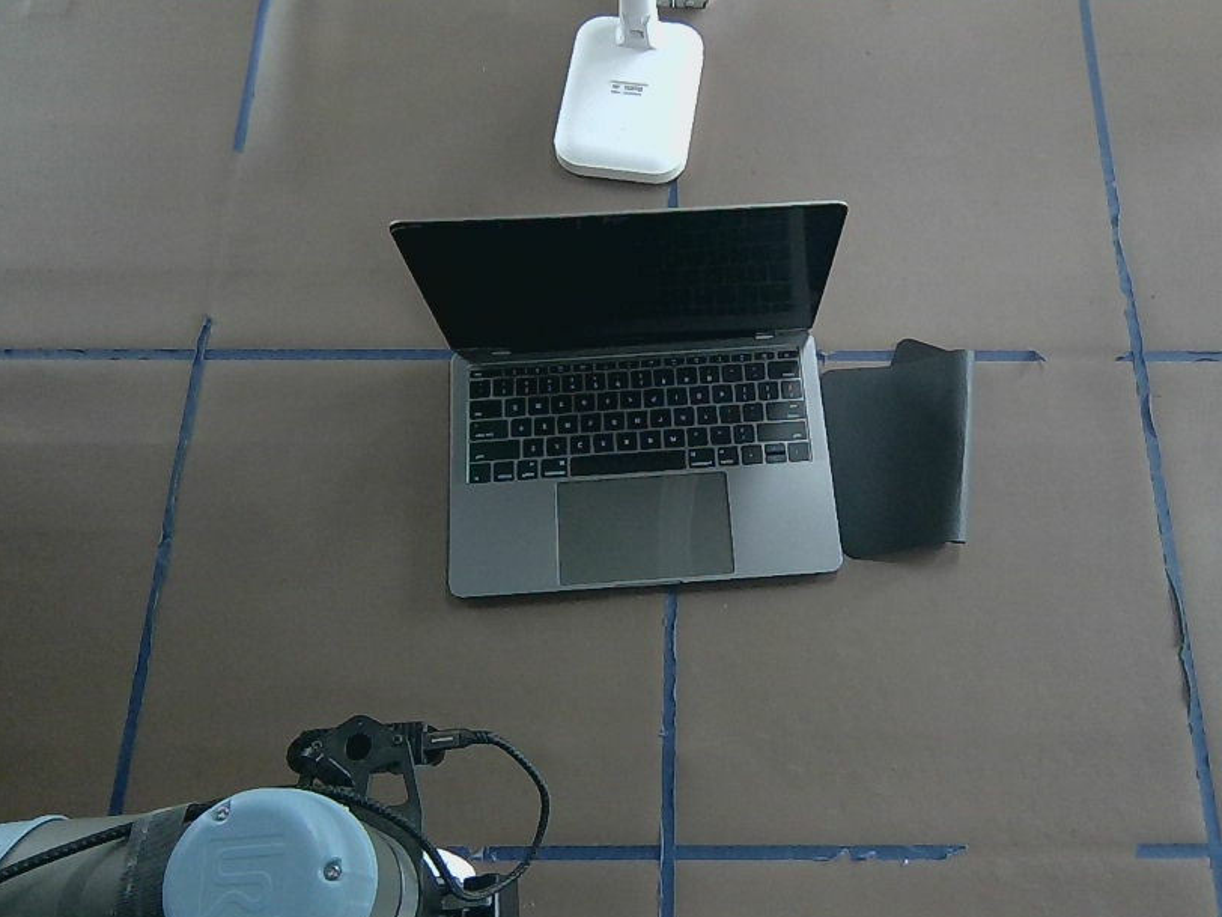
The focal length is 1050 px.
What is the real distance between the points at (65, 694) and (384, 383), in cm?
33.6
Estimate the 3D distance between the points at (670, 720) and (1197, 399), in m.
0.516
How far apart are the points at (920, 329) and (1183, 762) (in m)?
0.400
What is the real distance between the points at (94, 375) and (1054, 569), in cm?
81.0
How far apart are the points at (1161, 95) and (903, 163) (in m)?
0.257
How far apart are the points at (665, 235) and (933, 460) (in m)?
0.300
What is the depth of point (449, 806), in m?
0.765
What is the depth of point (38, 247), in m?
0.930
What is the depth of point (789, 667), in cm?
80.3
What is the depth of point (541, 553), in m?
0.822
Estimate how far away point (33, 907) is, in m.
0.435
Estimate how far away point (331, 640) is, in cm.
81.1
